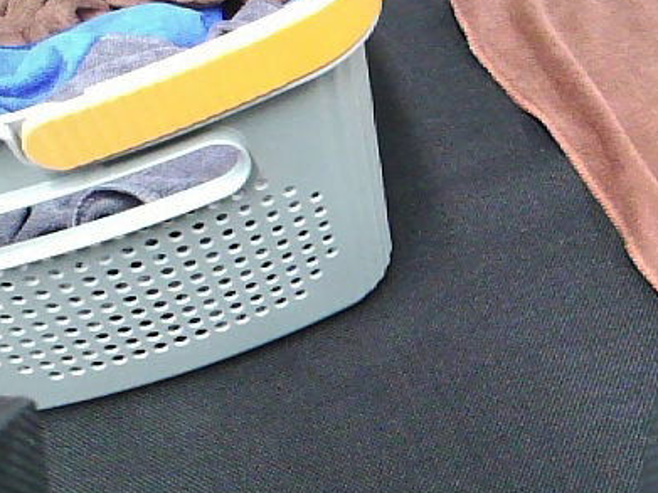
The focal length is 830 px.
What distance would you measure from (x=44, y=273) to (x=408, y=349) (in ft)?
0.587

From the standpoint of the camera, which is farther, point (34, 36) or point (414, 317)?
point (34, 36)

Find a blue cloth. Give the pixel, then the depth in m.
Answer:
[46,54], 0.488 m

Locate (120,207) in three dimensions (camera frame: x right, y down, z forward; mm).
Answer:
(-94, -17, 376)

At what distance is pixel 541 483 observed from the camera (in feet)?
1.205

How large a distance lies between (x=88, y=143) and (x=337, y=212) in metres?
0.127

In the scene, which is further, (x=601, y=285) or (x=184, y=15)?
(x=184, y=15)

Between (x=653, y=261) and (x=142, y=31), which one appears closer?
(x=653, y=261)

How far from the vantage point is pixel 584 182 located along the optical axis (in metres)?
0.469

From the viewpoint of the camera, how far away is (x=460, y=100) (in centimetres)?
53.0

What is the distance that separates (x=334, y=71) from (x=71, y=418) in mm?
233

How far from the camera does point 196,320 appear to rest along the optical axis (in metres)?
0.402

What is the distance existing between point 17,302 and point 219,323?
0.309 feet

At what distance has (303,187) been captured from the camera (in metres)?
0.361

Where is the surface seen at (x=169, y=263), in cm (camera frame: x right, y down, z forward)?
(-7.0, 0.7, 36.6)

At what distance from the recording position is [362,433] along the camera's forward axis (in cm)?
39.8

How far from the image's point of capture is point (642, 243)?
43.2cm

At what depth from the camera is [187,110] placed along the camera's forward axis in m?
0.296
